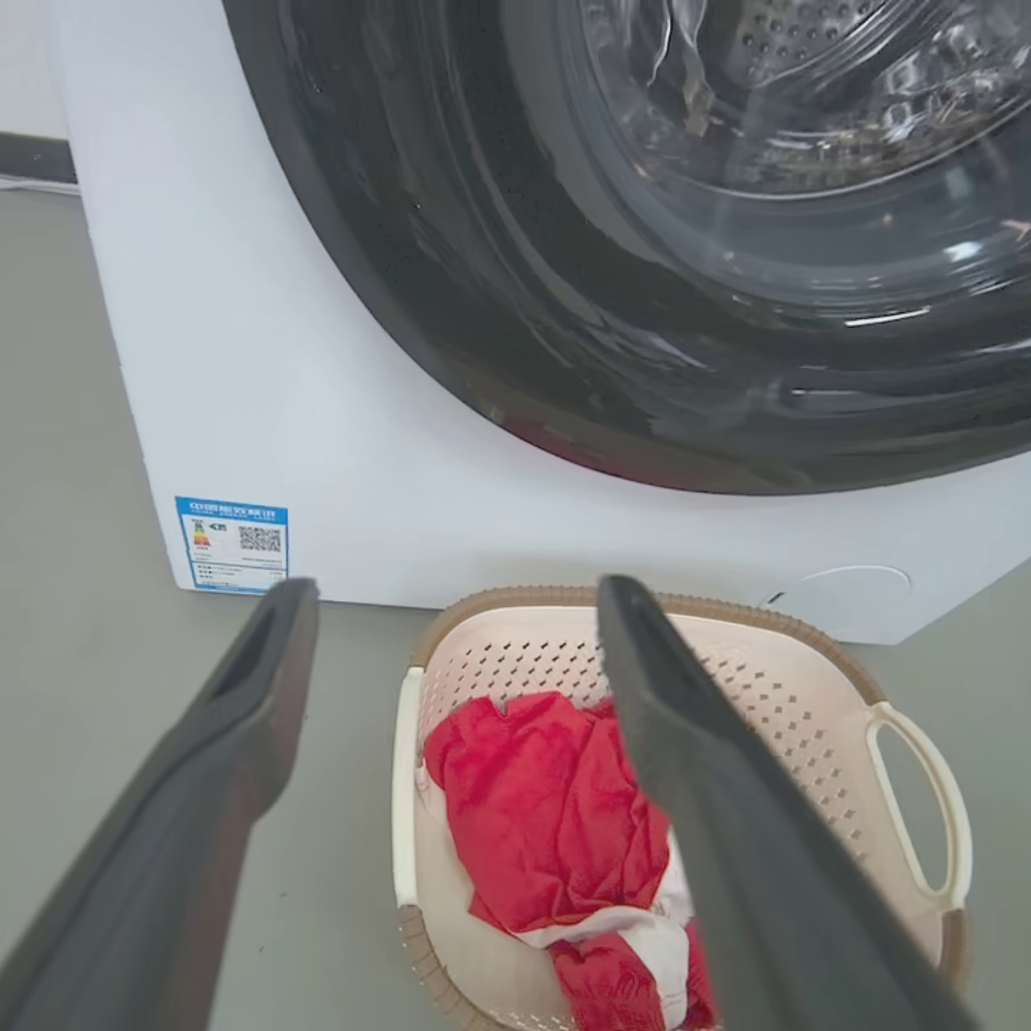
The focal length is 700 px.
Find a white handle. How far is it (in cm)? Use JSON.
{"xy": [417, 675], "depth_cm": 37.7}
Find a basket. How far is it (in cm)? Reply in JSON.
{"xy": [511, 642], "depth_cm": 45.3}
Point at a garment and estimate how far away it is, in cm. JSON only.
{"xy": [563, 839], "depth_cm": 43.7}
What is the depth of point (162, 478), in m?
0.41
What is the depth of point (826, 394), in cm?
35.0
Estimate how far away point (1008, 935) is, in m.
0.49
